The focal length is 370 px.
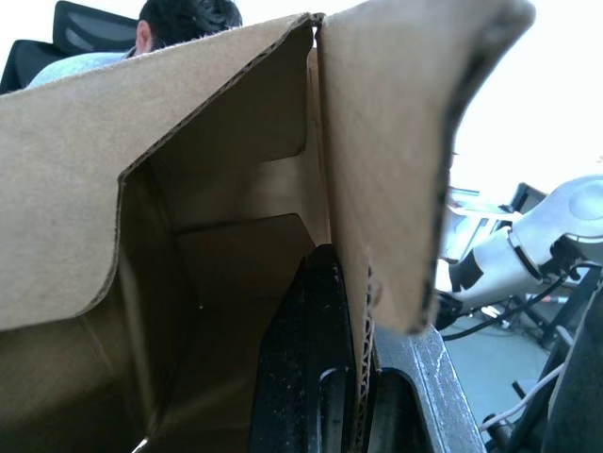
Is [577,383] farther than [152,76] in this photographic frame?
Yes

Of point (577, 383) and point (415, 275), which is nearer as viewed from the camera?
point (415, 275)

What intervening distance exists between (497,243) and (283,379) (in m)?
0.37

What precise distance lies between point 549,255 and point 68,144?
38.1 centimetres

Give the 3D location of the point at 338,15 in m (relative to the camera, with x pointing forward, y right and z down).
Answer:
(0.062, 0.006, -0.035)

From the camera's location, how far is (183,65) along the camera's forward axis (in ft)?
0.18

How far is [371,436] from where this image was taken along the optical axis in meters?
0.06

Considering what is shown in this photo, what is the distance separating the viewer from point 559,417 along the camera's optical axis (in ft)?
1.01

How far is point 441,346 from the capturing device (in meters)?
0.07

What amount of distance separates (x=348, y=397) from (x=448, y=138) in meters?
0.04

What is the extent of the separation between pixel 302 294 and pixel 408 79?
0.140ft

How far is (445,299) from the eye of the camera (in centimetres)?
39.1

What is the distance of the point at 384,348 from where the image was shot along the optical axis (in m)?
0.06

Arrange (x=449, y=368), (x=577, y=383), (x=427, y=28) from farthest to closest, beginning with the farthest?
(x=577, y=383) > (x=449, y=368) > (x=427, y=28)

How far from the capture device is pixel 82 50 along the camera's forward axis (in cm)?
91.1

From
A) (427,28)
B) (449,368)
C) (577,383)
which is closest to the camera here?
(427,28)

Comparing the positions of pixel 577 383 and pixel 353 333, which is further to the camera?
pixel 577 383

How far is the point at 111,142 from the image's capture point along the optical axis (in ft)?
0.17

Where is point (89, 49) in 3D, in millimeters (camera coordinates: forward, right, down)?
(911, -530, -433)

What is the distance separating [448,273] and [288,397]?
1.250ft

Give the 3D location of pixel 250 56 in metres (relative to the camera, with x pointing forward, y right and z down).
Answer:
(0.054, -0.008, -0.025)

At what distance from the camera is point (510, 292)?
1.189 ft

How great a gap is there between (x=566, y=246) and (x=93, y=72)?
1.242 feet
